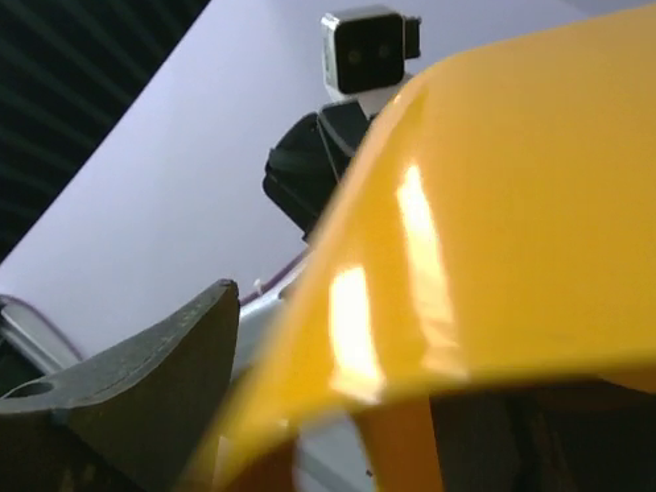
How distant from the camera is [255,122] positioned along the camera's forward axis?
906 millimetres

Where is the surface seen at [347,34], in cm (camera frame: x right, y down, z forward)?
(1.1, -11.2, 26.9)

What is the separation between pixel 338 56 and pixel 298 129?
0.240ft

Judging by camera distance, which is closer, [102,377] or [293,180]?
[102,377]

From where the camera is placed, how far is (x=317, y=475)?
0.561 metres

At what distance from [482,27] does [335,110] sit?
77.7cm

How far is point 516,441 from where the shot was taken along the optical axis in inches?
2.44

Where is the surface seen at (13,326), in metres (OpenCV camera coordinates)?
(-0.538, 0.137, 0.907)

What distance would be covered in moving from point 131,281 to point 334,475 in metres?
0.521

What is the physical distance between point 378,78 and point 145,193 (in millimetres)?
723

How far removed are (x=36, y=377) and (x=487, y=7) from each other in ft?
3.431

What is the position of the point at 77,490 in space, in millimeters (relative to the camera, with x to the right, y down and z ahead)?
(-30, 29, 64)

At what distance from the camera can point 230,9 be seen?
95.1cm

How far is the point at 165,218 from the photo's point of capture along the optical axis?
904 mm

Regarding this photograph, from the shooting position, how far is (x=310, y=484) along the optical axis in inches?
22.48

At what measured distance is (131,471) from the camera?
78 millimetres

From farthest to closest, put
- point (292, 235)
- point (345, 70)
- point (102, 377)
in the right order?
point (292, 235)
point (345, 70)
point (102, 377)

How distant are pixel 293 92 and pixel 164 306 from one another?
1.407 feet

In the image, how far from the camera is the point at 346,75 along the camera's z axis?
280mm

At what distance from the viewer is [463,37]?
2.973ft

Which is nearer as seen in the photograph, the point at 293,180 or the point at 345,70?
the point at 345,70

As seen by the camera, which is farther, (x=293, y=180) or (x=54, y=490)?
(x=293, y=180)

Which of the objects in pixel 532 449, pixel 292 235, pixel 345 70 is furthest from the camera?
pixel 292 235
